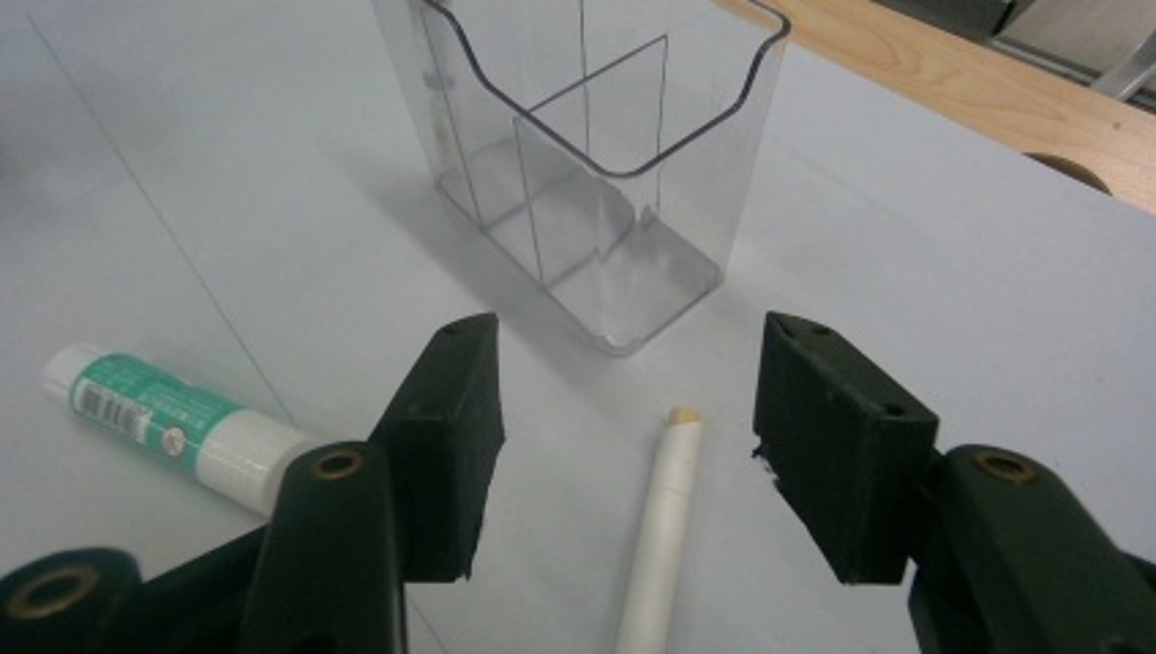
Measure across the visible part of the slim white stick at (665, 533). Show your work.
True size ≈ 1.2 cm
Edge pixels: (640, 529), (683, 536)
Size in the image = √((683 - 640)² + (536 - 529)²) = 44 px
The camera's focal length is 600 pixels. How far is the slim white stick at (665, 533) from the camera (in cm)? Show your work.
Distance from the camera = focal length · true size / size in the image = 600 · 1.2 / 44 = 16.4 cm
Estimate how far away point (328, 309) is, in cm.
23.2
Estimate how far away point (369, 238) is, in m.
0.25
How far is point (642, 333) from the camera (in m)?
0.21
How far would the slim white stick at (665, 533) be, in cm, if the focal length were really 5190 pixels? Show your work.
Distance from the camera = focal length · true size / size in the image = 5190 · 1.2 / 44 = 141.5 cm
